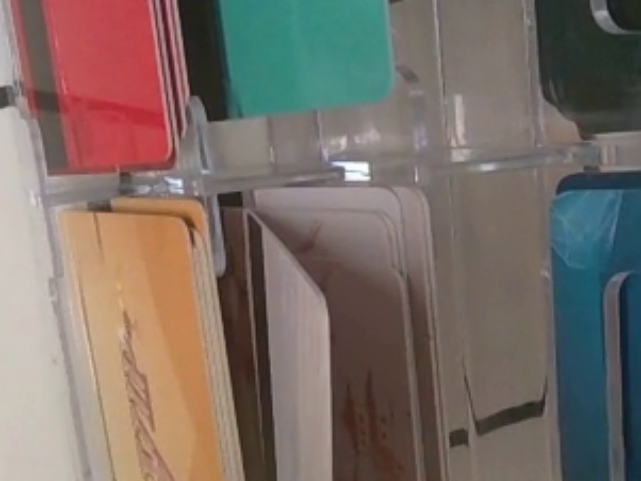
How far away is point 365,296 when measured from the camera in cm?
11.2

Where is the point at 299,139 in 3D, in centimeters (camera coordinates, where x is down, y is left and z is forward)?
(-1.5, 0.3, 12.5)

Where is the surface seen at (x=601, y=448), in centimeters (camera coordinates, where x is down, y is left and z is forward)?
(2.9, -3.9, 11.5)

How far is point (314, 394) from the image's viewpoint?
10.6 centimetres

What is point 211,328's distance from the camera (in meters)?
0.125

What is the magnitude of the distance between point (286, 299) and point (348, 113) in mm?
34

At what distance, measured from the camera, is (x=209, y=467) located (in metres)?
0.131

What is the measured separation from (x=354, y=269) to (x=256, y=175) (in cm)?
2.2

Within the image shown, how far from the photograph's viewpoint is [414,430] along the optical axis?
4.37 inches

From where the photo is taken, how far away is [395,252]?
10.9 cm

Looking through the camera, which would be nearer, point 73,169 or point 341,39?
point 341,39

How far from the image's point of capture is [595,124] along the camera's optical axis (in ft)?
0.352

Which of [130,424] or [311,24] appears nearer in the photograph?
[311,24]

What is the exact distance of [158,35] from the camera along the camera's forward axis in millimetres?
118

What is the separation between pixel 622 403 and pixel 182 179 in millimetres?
70

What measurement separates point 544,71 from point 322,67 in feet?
0.094

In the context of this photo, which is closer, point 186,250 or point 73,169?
point 186,250

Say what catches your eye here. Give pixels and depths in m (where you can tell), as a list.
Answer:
- clear organiser (482,135)
- gold card (152,411): 0.143 m
- white credit card (294,390): 0.114 m
